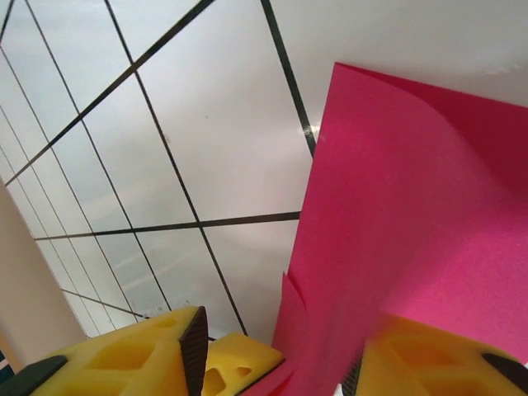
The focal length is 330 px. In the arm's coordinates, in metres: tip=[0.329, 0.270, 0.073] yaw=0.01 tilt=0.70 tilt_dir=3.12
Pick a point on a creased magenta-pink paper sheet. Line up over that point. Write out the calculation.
Creased magenta-pink paper sheet: pixel (413, 231)
Spot straight below the gripper: (359, 239)
Gap right in the picture ≈ 0.019 m
Gap up in the picture ≈ 0.011 m
Picture right, in the arm's axes = (cos(yaw), sin(yaw)) = (cos(0.01), sin(0.01)) = (1.000, 0.010)
Picture up, in the arm's axes = (-sin(yaw), cos(yaw)) = (-0.010, 1.000)
Move = gap right × picture right + gap up × picture up = 0.019 × (1.000, 0.010) + 0.011 × (-0.010, 1.000) = (0.019, 0.011) m
Target = tip + move = (0.329, 0.270) + (0.019, 0.011) = (0.348, 0.281) m
Length of the move = √(0.019² + 0.011²) = 0.022 m
Already lined up (within 0.02 m)? 0.022 ≥ 0.02, so no
